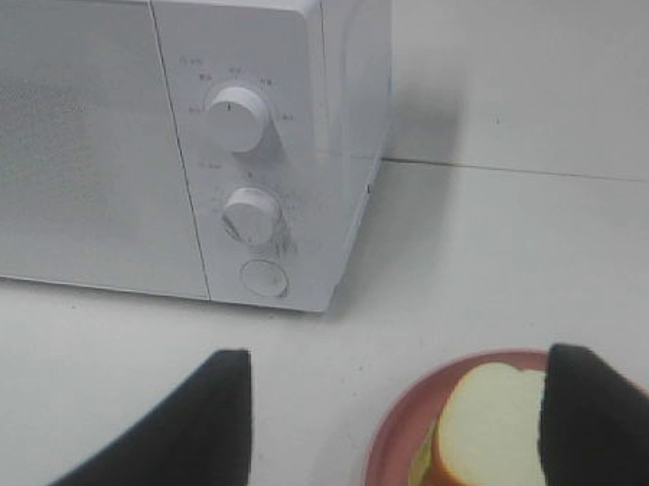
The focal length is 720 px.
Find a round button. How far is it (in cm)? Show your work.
Location: (238, 110)
Edge pixels: (219, 145), (252, 89)
Span in the image = √((252 - 219)² + (145 - 89)²) = 65 px
Real span ≈ 4.0 cm
Depth = focal length · real span / span in the image = 720 · 4.0 / 65 = 44.3 cm
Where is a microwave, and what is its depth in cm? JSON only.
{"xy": [163, 65], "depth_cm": 43.9}
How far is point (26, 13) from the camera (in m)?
0.432
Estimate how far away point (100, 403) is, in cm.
49.5
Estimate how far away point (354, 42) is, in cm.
53.9
